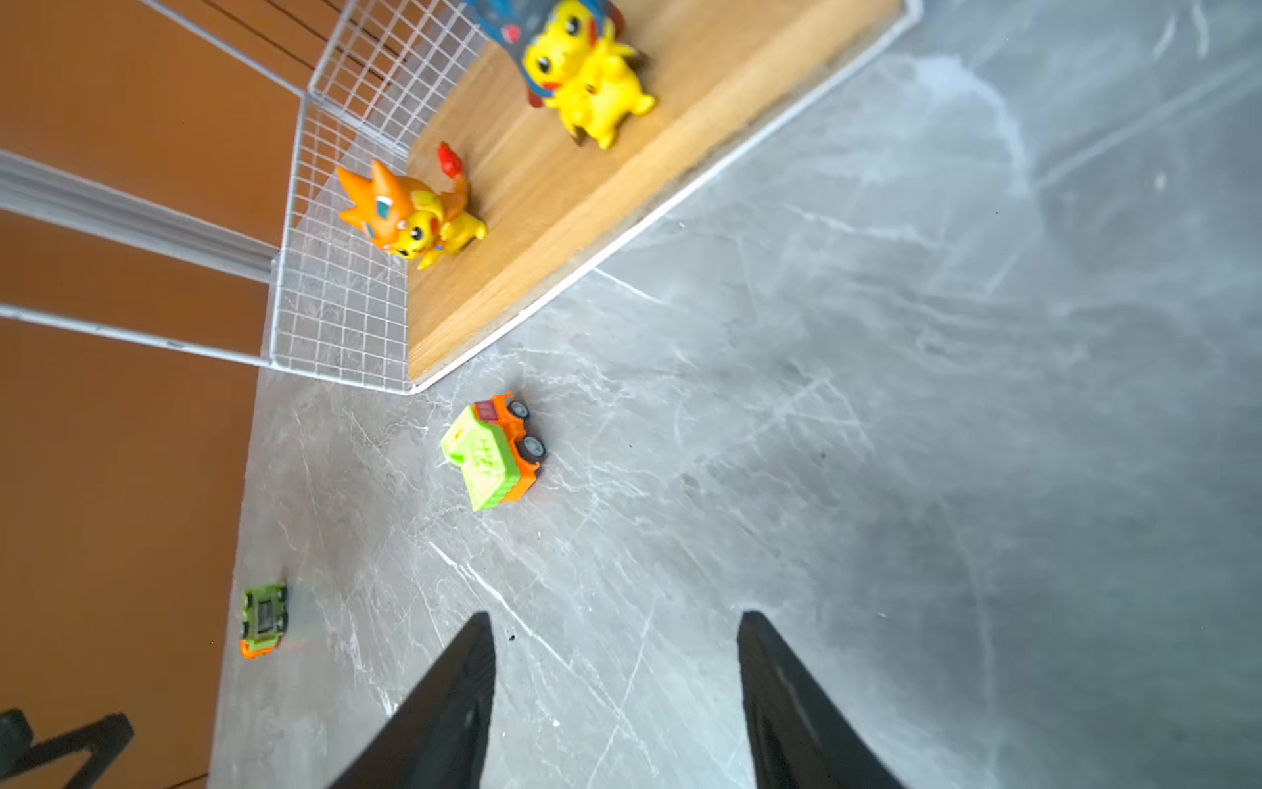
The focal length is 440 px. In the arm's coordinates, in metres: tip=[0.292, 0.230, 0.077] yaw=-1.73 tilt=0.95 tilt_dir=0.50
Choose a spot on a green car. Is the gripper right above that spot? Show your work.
Green car: pixel (264, 619)
Spot straight below the gripper: (742, 585)
Offset right in the image: about -0.427 m
Offset up in the image: about -0.071 m
Image right, in the arm's axes = (cos(yaw), sin(yaw)) = (cos(-1.73), sin(-1.73)) = (-0.159, -0.987)
Image up, in the arm's axes = (-sin(yaw), cos(yaw)) = (0.987, -0.159)
Move = offset right * image right + offset up * image up = -0.427 * (-0.159, -0.987) + (-0.071) * (0.987, -0.159) = (-0.002, 0.433) m
New position = tip + move = (0.292, 0.230) + (-0.002, 0.433) = (0.290, 0.663) m
Distance to move = sqrt((-0.002)^2 + 0.433^2) = 0.433 m
Lined up (within 0.02 m)? 0.433 >= 0.02, so no
